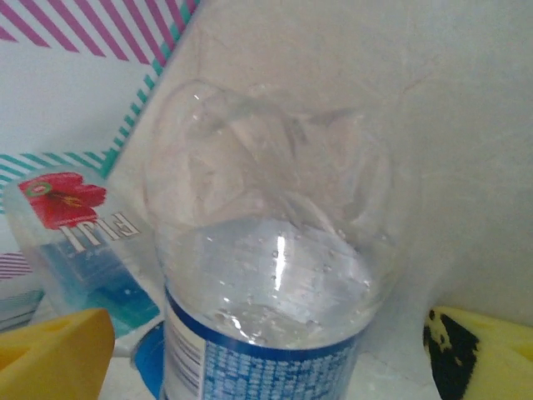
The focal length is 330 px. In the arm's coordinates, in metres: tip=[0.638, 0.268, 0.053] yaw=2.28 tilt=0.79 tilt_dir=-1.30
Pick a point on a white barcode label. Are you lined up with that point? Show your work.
White barcode label: at (187, 345)
Where the gripper would land if it went straight down: (267, 324)
Offset right in the picture ≈ -0.006 m
Offset up in the picture ≈ 0.002 m
Picture right, in the arm's axes = (cos(yaw), sin(yaw)) = (cos(2.28), sin(2.28)) = (-0.651, 0.759)
Picture up, in the arm's axes = (-sin(yaw), cos(yaw)) = (-0.759, -0.651)
Move = offset right · picture right + offset up · picture up = -0.006 · (-0.651, 0.759) + 0.002 · (-0.759, -0.651) = (0.002, -0.006) m
New position = tip + move = (0.638, 0.268) + (0.002, -0.006) = (0.640, 0.262) m
Length of the move = √(0.002² + (-0.006)²) = 0.006 m
Lined up (within 0.02 m)? 0.006 < 0.02, so yes
